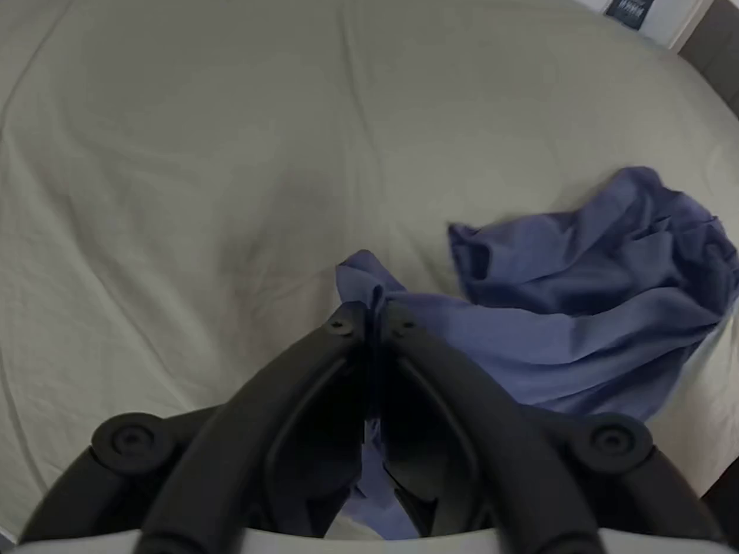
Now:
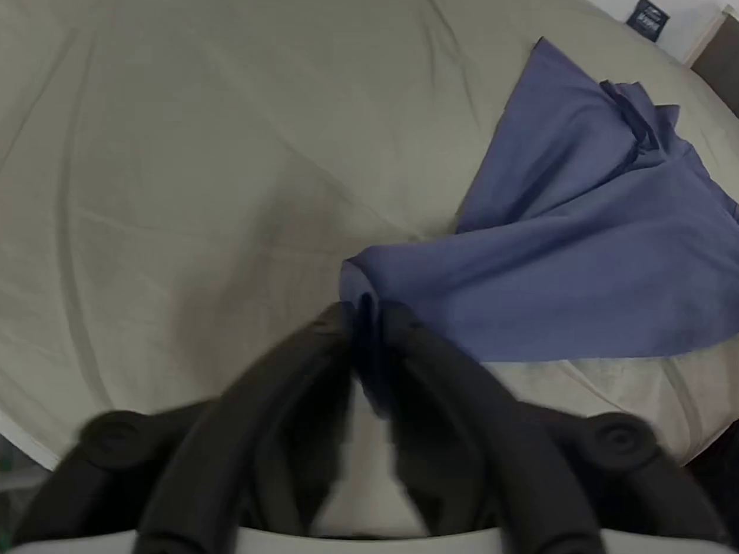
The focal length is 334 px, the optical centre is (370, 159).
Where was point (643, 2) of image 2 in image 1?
out of view
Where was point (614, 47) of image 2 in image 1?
[601, 72]
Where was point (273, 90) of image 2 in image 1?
[162, 337]
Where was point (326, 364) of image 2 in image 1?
on the gripper
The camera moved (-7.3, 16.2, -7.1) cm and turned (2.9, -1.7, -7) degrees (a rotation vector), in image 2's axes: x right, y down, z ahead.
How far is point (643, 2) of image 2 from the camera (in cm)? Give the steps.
In image 1: out of view, so can't triangulate
Depth by eye ~ 87.8 cm
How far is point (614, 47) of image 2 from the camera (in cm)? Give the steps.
In image 1: (601, 72)
Lens distortion: too large to triangulate
Depth by eye ~ 57.5 cm
